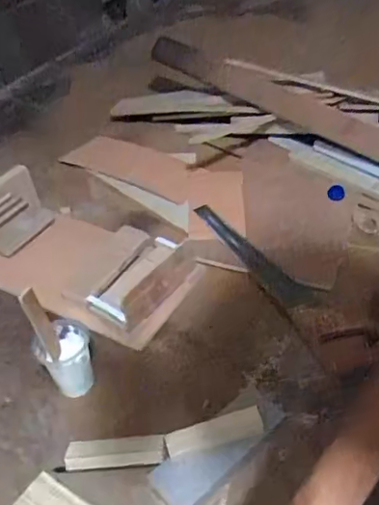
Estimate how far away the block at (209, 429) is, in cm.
64.6
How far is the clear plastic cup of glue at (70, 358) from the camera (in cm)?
72.1
